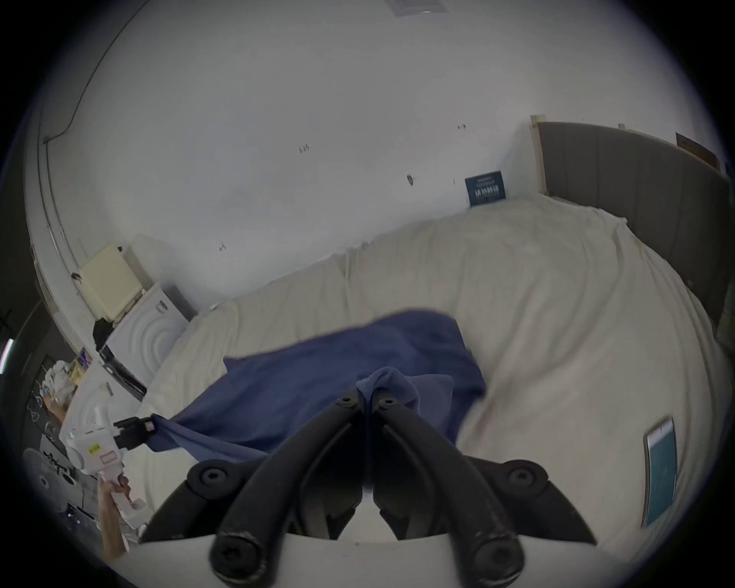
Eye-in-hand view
Q: In this picture, how far from the camera is the spot at pixel (414,193) (inches)? Just the number.
A: 32.0
Q: Distance from the spot at pixel (374,126) to the spot at pixel (459,408) (inches)? Just the number.
A: 34.8
Q: How far from the spot at pixel (236,343) is the spot at pixel (414,193) (inches)? Just the number.
A: 34.1
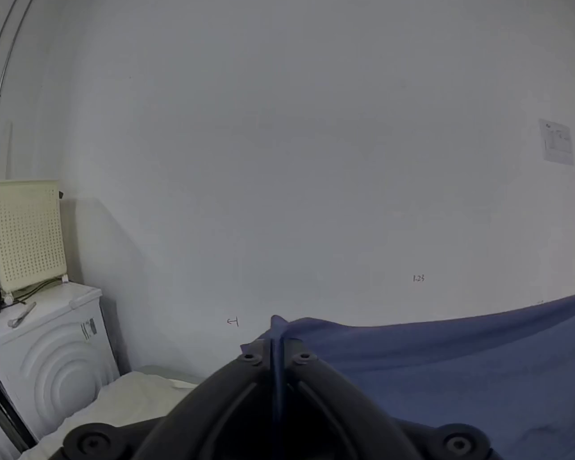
Q: In this picture, how far from the camera is the spot at pixel (227,284) (inches)? Just the number.
A: 33.8
Q: Distance from the spot at pixel (298,43) to the spot at pixel (387,218) (inches)? Just the number.
A: 25.7
Q: How far from the spot at pixel (227,284) is the spot at pixel (140,264) (inches)? Just the number.
A: 15.6
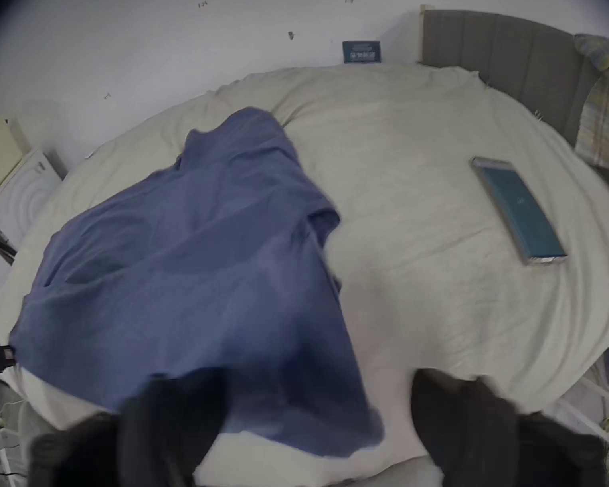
Q: In this picture, how far from the camera is the spot at pixel (416,99) (inches)? Just the number.
A: 14.3
Q: Distance from the spot at pixel (408,119) to the spot at pixel (430,320) (inches)? Just the number.
A: 12.7
Q: How far from the spot at pixel (505,204) is the spot at pixel (503,188) (inches)? Just the number.
A: 1.2
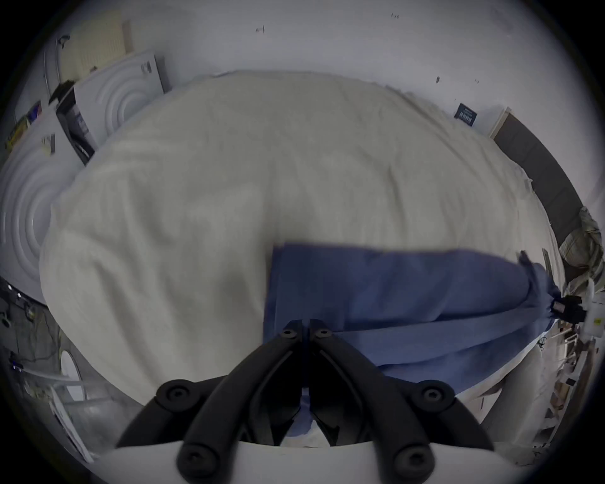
Q: In this picture, how far from the camera is the spot at pixel (223,97) (inches)? Just the number.
A: 13.8
Q: Distance from the spot at pixel (183,257) to the spot at pixel (292,225) (inches)? Just the number.
A: 4.5
Q: How far from the spot at pixel (371,167) is the spot at pixel (223,97) (inches)? Just the number.
A: 17.3
